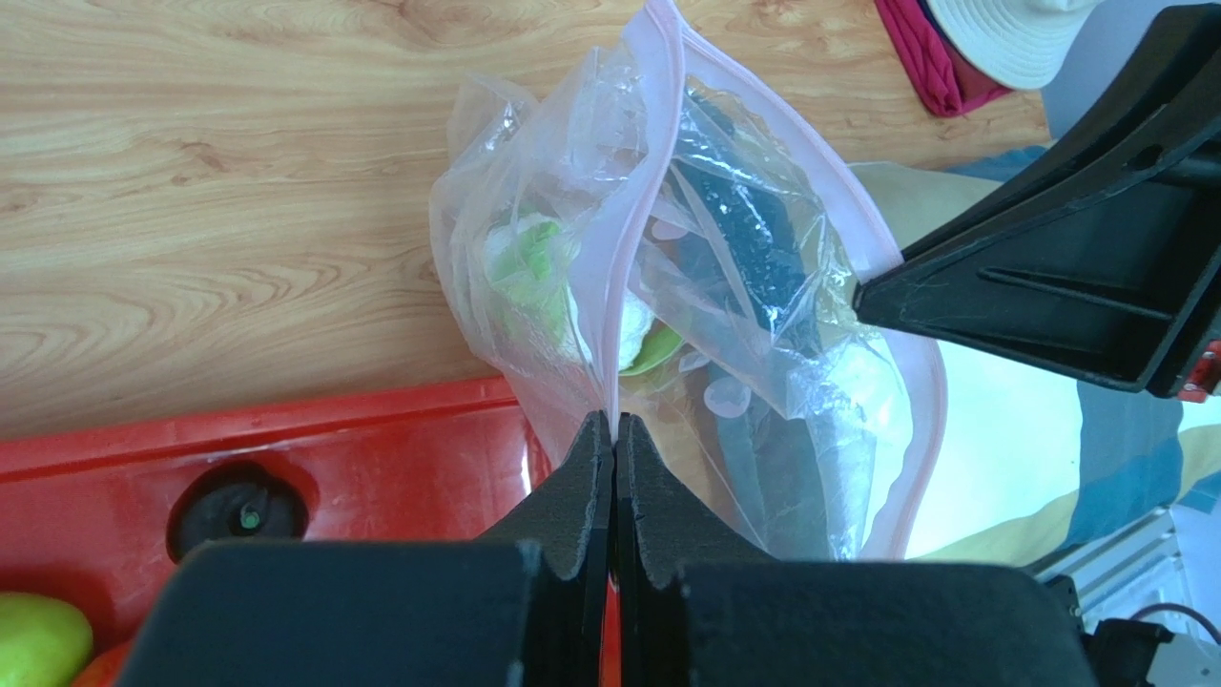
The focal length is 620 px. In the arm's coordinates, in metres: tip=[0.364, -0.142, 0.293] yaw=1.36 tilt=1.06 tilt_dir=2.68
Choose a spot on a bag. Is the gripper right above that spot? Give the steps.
Bag: at (578, 187)
Going straight down, the gripper lands at: (450, 428)
Gap right in the image ≈ -0.007 m (measured in the arm's xy plane; from this camera angle, the point appears right of the landing spot)
Gap up in the image ≈ 0.063 m
Image right, in the arm's axes = (cos(yaw), sin(yaw)) = (cos(1.36), sin(1.36)) = (0.209, 0.978)
Image up, in the arm's axes = (-sin(yaw), cos(yaw)) = (-0.978, 0.209)
Move = gap right × image right + gap up × image up = -0.007 × (0.209, 0.978) + 0.063 × (-0.978, 0.209) = (-0.063, 0.006) m
Target = tip + move = (0.364, -0.142) + (-0.063, 0.006) = (0.301, -0.136) m
Distance to move = √((-0.063)² + 0.006²) = 0.063 m
Lined up (within 0.02 m)? 0.063 ≥ 0.02, so no
